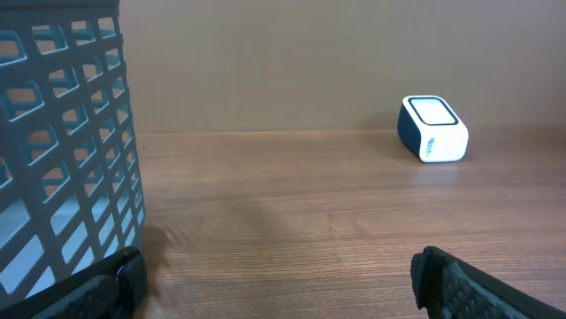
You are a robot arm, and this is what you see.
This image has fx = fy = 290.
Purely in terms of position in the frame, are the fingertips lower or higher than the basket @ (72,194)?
lower
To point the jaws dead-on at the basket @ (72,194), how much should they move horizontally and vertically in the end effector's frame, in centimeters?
left by 13.1, down by 2.5
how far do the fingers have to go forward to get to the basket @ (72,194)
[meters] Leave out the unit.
0.078
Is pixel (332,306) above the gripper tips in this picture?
no
